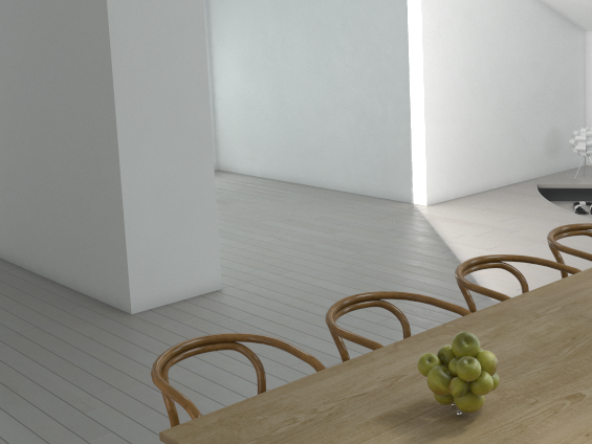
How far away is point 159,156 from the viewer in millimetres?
5938

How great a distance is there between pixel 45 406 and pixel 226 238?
3.32 metres

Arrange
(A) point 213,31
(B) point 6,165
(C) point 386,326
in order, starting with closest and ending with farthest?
(C) point 386,326
(B) point 6,165
(A) point 213,31

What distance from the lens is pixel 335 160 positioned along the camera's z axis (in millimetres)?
9501

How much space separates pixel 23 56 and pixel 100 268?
1664 millimetres

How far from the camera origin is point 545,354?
2.85 metres

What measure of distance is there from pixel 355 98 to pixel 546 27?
7.16 feet

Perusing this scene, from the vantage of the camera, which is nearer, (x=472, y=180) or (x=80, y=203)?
(x=80, y=203)

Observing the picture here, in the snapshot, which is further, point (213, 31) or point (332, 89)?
point (213, 31)

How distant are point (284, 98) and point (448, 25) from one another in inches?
85.8

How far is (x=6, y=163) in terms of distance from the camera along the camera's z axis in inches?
281

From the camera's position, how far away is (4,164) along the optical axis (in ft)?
23.5

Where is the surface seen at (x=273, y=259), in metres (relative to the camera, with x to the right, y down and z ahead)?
(-0.17, 0.28, 7.09)

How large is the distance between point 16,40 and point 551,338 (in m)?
4.90

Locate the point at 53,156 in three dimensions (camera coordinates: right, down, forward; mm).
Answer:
(-1685, -458, 6463)

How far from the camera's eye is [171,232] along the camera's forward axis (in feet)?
19.9

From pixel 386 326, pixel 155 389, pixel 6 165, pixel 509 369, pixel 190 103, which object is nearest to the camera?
pixel 509 369

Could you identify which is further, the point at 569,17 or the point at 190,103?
the point at 569,17

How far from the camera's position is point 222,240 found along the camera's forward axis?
775 centimetres

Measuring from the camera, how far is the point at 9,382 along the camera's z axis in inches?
196

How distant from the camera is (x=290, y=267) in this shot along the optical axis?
6.85m

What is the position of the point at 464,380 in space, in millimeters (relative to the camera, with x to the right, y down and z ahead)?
(427, 399, 2384)

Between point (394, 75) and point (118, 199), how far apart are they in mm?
3669
